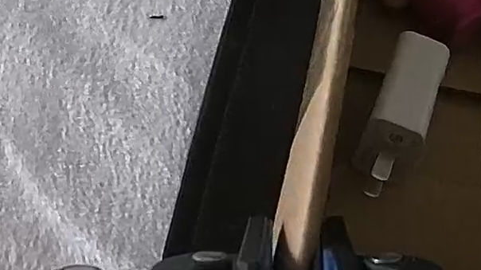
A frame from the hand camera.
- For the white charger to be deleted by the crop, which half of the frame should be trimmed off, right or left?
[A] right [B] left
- A
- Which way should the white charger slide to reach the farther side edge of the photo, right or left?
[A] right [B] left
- B
